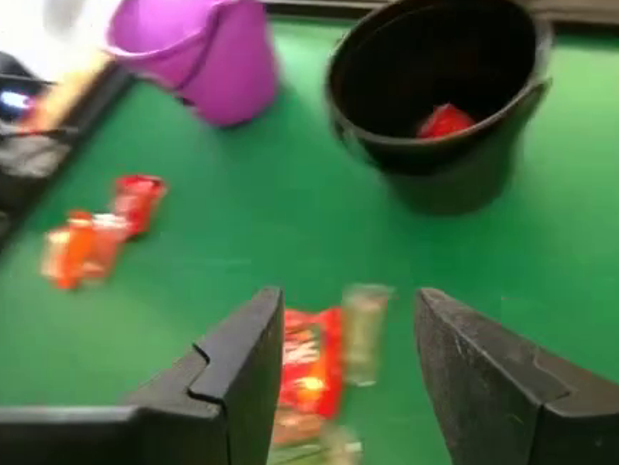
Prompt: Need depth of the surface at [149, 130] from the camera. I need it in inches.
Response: 22.7 in

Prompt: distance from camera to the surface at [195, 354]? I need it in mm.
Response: 73 mm

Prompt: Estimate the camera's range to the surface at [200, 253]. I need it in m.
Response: 0.446 m

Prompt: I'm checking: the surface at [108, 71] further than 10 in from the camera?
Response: Yes

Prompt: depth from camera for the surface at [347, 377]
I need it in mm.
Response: 331 mm

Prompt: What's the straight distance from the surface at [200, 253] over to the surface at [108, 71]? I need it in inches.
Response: 15.2 in

